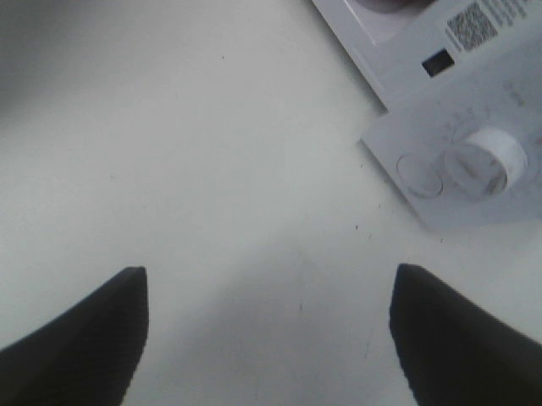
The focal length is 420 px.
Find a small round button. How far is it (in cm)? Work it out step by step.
Position in the image: (422, 181)
Endpoints: (399, 158), (437, 195)
Apparent size = √((437 - 399)² + (195 - 158)²) = 53 px
Physical size ≈ 3.5 cm
Depth = focal length × physical size / apparent size = 420 × 3.5 / 53 = 27.7 cm
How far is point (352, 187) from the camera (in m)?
0.329
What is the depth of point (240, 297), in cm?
28.7
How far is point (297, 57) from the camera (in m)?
0.336
